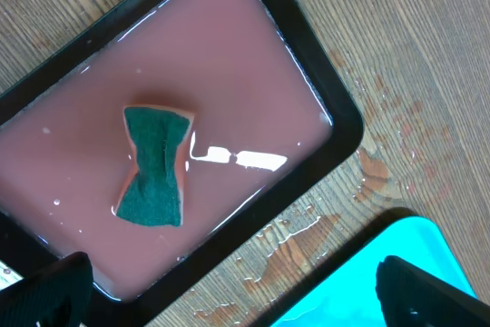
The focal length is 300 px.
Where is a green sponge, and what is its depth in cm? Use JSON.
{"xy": [158, 127], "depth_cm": 21.0}
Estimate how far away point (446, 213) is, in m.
0.336
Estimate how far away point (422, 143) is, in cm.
30.6
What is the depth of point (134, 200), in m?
0.222
